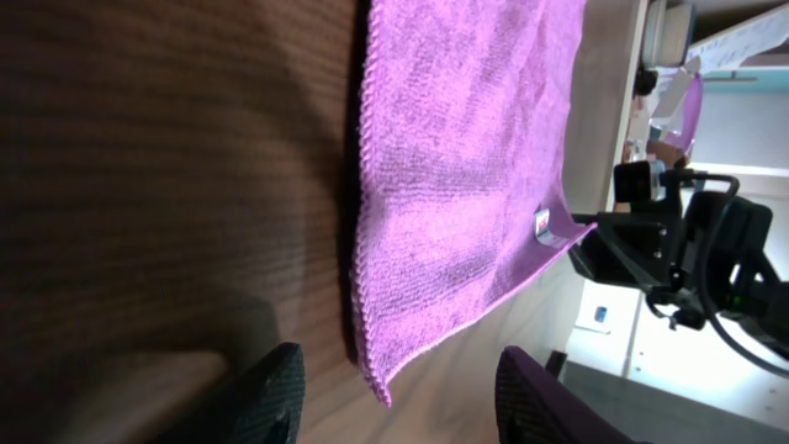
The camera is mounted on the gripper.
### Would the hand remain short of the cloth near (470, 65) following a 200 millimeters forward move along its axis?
no

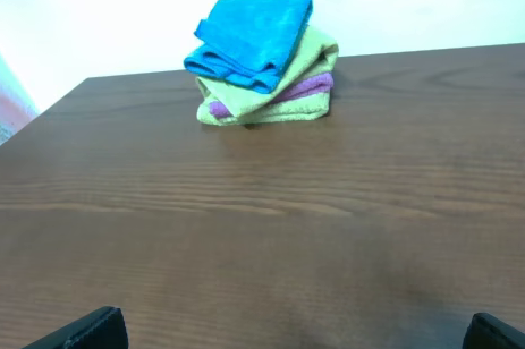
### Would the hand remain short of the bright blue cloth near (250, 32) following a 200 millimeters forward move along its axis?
yes

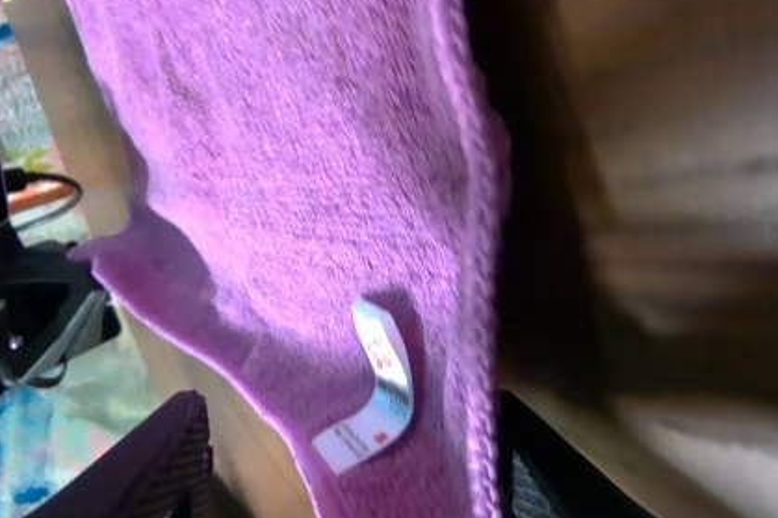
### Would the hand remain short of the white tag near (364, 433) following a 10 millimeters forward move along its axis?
yes

